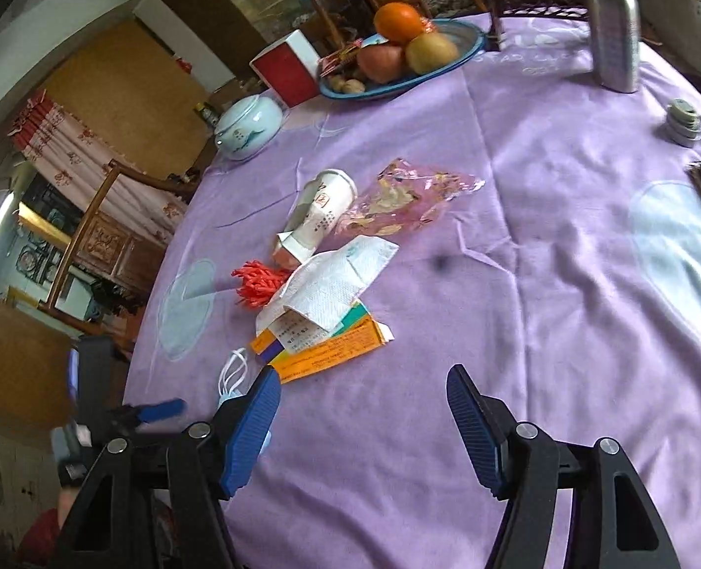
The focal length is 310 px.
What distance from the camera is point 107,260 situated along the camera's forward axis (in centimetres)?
74.1

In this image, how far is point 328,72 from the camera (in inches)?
17.03

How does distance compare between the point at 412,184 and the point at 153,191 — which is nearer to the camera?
the point at 412,184

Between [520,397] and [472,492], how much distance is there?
6.9cm

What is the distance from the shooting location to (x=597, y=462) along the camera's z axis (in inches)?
2.02

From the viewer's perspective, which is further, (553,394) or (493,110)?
(493,110)

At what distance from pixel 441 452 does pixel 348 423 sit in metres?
0.073

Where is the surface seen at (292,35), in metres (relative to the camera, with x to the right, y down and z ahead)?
(-0.115, -0.465, 0.421)

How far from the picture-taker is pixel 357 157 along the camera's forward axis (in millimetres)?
347

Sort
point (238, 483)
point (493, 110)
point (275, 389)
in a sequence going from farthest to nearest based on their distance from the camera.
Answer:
point (493, 110), point (275, 389), point (238, 483)

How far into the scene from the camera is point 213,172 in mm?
570

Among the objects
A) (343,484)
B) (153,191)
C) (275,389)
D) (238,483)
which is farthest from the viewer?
(153,191)

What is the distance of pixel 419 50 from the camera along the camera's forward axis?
333 millimetres

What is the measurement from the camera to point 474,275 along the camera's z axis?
0.214m

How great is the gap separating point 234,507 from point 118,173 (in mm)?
1053

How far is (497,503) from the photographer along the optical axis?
135mm

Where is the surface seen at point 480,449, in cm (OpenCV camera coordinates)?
(3.8, 4.9, 7.4)

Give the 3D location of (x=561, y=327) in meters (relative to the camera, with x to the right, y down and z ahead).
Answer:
(0.139, 0.028, 0.165)

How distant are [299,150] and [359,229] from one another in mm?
253

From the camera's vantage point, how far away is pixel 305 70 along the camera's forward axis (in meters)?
0.468

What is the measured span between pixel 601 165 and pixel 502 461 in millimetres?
272

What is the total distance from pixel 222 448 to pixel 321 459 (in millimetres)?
163
